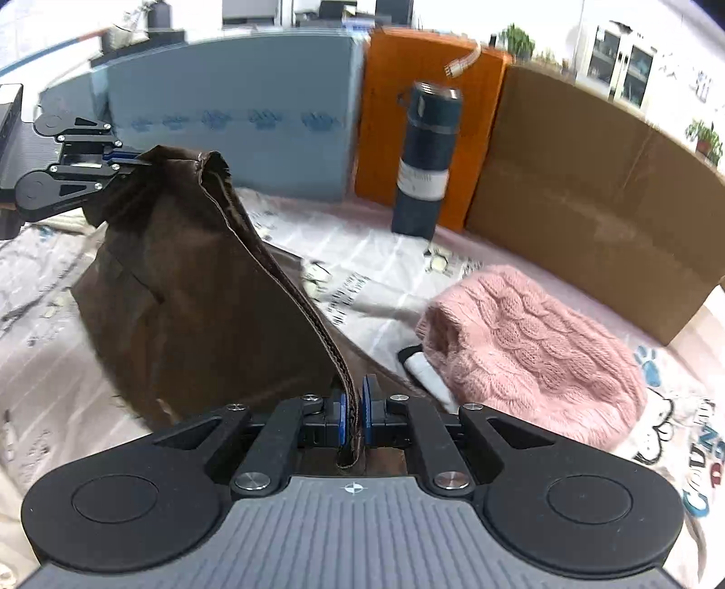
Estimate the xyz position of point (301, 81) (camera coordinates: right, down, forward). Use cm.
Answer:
(-6.8, -30.4, 39.4)

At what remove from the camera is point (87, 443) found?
21.2 centimetres

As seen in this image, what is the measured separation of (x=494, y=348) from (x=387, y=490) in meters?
0.237

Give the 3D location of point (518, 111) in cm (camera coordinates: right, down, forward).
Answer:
(21.7, -24.5, 34.9)

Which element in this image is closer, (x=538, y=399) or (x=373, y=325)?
(x=538, y=399)

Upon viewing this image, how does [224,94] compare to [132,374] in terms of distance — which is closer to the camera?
[132,374]

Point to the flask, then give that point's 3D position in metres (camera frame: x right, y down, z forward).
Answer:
[426,163], at (0.092, -0.166, 0.380)

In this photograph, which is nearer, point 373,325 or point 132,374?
point 132,374

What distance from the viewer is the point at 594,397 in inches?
8.15

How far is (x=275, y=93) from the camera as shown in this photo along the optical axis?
412 millimetres

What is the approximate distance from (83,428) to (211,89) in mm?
485

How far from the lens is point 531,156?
1.229 feet

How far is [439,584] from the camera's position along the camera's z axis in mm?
32

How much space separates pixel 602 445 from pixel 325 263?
335 millimetres

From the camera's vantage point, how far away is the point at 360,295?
0.357 metres

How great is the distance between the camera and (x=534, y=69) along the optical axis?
30.3cm

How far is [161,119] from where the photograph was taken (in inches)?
18.10

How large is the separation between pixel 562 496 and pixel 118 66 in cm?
72.4

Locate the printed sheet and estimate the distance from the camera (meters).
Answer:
[376, 281], 0.371 meters

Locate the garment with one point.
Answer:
[190,290]

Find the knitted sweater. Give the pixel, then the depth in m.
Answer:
(535,349), 0.246 m
